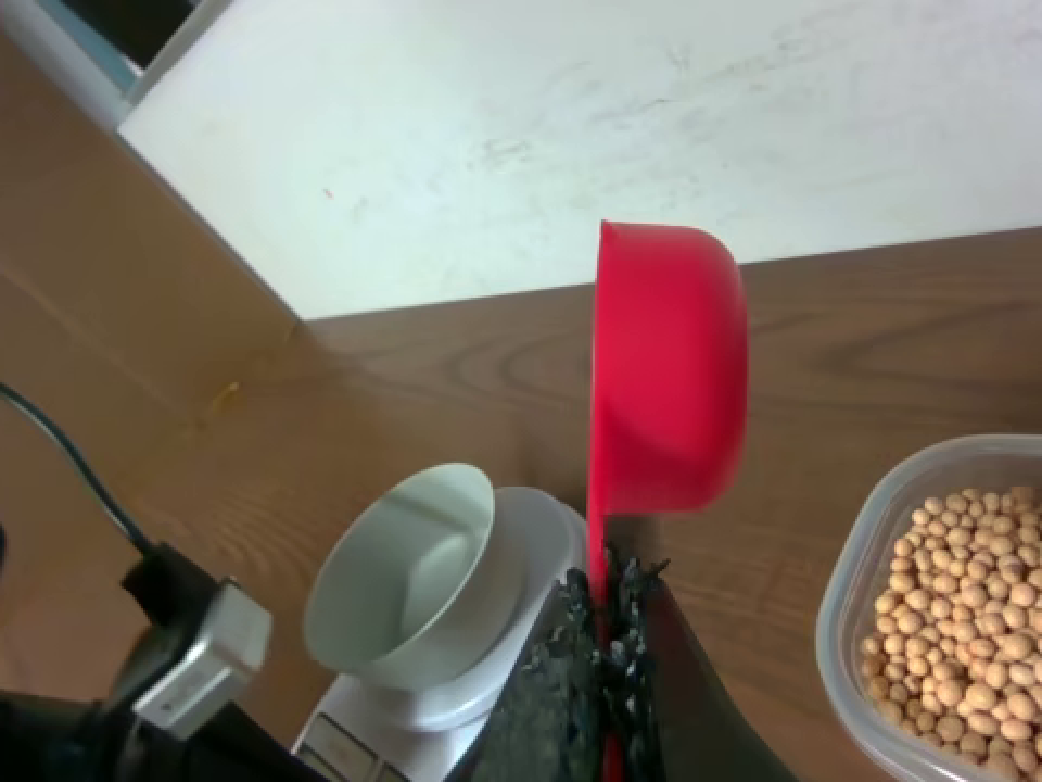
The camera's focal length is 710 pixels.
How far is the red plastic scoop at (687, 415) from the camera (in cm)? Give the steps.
Actual size ≈ 2.2 cm
Edges: (591, 412), (742, 418)
Size in pixels = √((742 − 591)² + (418 − 412)²) = 151 px
Depth = focal length × actual size / size in pixels = 710 × 2.2 / 151 = 10.3 cm
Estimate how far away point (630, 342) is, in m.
0.10
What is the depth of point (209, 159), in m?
0.86
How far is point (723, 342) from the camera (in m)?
0.10
